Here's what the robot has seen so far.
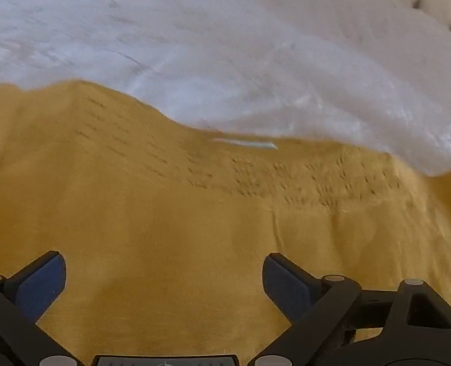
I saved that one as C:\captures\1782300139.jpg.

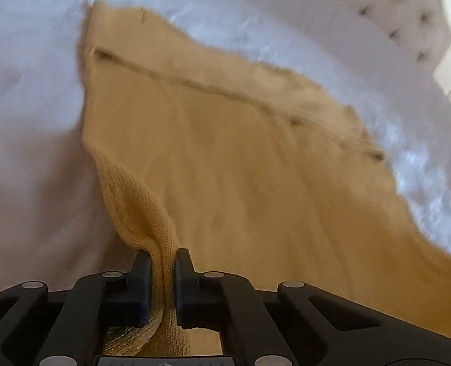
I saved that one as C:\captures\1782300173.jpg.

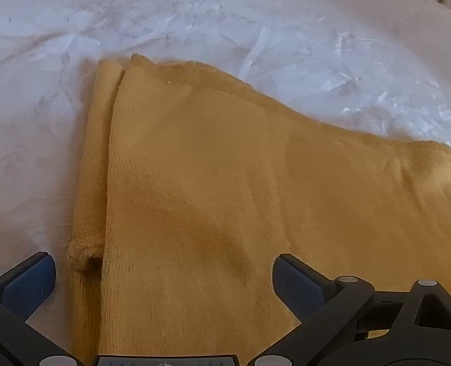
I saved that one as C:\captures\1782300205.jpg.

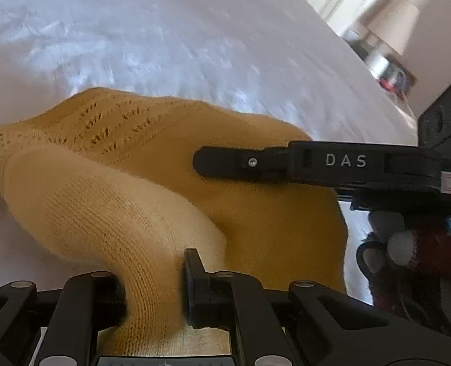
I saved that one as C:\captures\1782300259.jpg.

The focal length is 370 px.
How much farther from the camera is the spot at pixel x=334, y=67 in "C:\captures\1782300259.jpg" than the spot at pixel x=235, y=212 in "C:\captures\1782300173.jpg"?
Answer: 61.3 cm.
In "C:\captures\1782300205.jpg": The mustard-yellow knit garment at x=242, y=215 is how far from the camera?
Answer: 18.8 cm.
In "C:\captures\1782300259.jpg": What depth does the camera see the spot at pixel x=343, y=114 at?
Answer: 69.0 cm.
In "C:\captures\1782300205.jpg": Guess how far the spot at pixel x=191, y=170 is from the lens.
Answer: 19.4 cm.
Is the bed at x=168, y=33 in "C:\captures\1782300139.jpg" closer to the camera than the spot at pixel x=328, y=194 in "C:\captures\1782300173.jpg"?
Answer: No.
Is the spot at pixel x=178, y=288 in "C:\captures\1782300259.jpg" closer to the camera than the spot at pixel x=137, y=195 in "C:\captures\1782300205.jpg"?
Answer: Yes.
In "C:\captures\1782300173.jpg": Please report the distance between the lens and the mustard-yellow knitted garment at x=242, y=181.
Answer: 27.5 cm.
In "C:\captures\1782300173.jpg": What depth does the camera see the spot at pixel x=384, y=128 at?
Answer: 60.3 cm.
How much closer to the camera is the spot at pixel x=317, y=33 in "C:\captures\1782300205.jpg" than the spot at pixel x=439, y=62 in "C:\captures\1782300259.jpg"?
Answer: 102.1 cm.
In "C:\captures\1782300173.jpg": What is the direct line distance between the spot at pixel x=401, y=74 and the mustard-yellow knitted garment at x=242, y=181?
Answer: 99.9 cm.
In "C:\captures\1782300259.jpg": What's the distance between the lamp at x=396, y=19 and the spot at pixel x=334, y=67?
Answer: 76.7 cm.
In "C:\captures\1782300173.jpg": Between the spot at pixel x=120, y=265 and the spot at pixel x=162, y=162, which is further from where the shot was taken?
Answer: The spot at pixel x=162, y=162.
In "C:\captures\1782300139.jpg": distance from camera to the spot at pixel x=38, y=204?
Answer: 16.6 cm.
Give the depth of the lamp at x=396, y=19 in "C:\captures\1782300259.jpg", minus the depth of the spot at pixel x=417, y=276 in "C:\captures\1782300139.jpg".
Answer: 110.3 cm.
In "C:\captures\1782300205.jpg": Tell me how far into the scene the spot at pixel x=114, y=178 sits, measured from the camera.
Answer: 16.8 cm.
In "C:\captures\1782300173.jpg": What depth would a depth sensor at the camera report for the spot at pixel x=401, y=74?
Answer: 102.7 cm.
